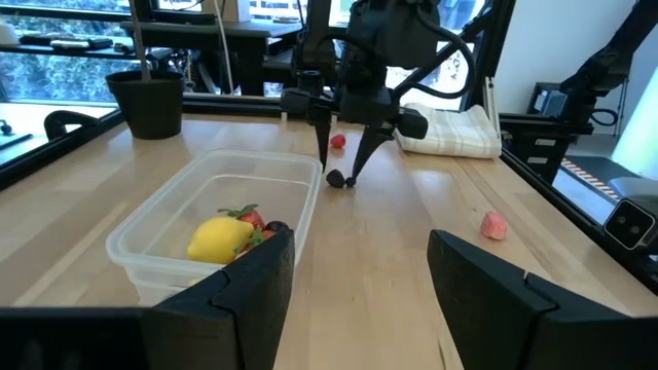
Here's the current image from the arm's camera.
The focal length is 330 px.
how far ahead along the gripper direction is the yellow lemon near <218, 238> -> The gripper's remaining advance to be level with the yellow lemon near <218, 238> is 16 centimeters.
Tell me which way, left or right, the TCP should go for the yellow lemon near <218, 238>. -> The yellow lemon near <218, 238> lies to the gripper's left.
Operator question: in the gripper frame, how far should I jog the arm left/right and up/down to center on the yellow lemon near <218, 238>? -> The in-plane displacement from the gripper axis to the yellow lemon near <218, 238> amounts to 11 centimeters left and 8 centimeters down.
